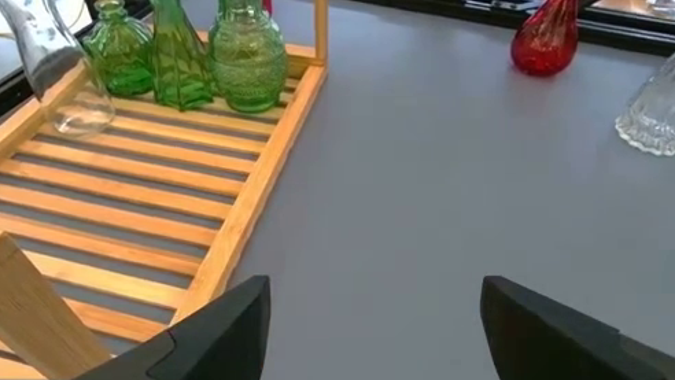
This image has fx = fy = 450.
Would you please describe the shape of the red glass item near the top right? Rounded base tapering to a narrow neck.
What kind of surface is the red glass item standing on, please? A smooth, plain grey surface.
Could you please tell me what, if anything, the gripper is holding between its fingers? The gripper isn't holding anything between its fingers.
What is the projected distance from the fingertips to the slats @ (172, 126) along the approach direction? 0.321 m
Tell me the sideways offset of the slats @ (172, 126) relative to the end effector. left by 0.162 m
